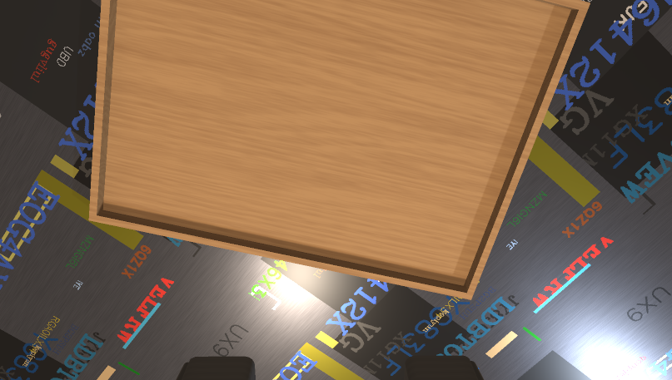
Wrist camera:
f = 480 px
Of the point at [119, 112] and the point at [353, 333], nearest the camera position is the point at [119, 112].
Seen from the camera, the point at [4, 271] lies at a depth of 0.345 m.
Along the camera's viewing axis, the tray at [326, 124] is 0.304 m out.
